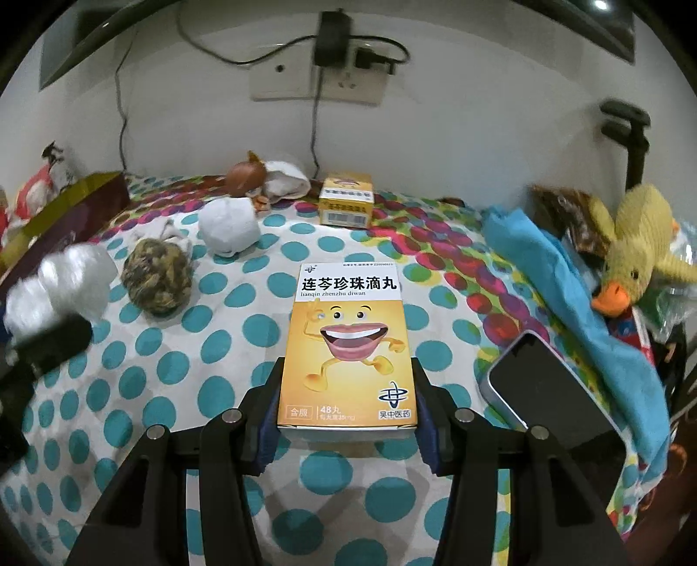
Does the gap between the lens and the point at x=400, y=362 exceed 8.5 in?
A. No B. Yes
A. No
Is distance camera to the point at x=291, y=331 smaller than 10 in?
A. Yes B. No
A. Yes
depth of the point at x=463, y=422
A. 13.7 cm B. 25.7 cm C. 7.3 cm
C. 7.3 cm
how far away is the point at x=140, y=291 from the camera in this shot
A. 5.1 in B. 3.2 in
A. 5.1 in
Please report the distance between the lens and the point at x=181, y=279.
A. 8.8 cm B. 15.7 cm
B. 15.7 cm
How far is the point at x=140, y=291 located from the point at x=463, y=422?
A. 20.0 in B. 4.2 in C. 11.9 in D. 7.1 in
D. 7.1 in
